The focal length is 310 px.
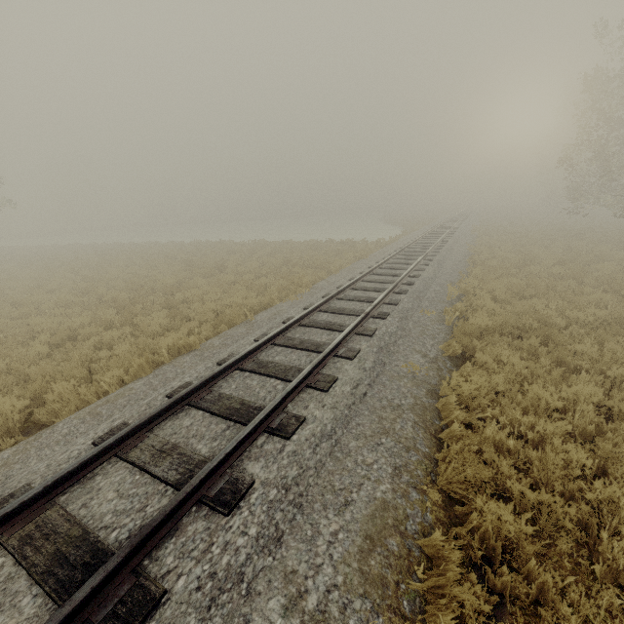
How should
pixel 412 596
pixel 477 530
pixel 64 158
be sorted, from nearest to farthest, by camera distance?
pixel 412 596
pixel 477 530
pixel 64 158

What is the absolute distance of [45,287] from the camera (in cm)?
1513

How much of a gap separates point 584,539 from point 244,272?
49.6ft

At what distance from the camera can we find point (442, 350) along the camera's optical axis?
700cm

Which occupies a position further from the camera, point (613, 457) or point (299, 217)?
point (299, 217)

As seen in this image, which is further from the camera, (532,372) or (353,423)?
(532,372)

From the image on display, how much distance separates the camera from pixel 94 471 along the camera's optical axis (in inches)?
155

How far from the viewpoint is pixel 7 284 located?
53.5 ft

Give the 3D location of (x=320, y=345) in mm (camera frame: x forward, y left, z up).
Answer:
(6914, -184, -745)

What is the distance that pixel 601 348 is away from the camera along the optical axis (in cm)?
718

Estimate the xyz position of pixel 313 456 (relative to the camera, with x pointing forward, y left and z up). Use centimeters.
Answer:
(409, -2, -190)

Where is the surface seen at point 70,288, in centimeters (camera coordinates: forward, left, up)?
(1573, 1216, 120)

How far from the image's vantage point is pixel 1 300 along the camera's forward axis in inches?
528

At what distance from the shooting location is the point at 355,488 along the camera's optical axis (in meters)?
3.69

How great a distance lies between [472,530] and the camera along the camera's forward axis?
355 cm

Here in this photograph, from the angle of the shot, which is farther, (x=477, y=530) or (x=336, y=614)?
(x=477, y=530)

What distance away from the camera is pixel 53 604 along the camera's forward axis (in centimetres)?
262

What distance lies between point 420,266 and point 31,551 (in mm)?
14360

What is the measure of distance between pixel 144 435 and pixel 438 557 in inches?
155

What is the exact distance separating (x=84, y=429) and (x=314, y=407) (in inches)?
145

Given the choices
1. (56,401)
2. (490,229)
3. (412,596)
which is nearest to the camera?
(412,596)
